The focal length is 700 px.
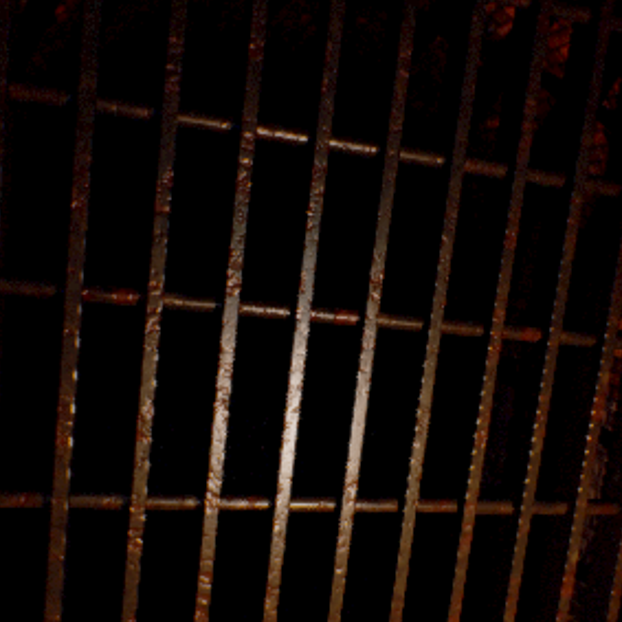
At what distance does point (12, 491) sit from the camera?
285 cm

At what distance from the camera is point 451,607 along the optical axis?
3.26m

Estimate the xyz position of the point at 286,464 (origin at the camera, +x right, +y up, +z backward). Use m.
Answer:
(-0.10, -0.67, -3.00)

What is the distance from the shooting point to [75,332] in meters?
2.76

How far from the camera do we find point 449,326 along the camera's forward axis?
125 inches

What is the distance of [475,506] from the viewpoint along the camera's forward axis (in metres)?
3.23

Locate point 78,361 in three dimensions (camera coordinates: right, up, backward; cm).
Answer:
(-90, -21, -277)

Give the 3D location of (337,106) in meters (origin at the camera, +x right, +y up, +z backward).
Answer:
(0.30, 2.13, -7.61)

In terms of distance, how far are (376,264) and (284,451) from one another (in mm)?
890

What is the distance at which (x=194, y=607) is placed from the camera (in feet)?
9.85

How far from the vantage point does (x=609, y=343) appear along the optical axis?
10.8 ft

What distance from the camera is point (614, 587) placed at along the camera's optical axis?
3458mm

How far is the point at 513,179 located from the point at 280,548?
1.92 meters

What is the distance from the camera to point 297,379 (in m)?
2.97
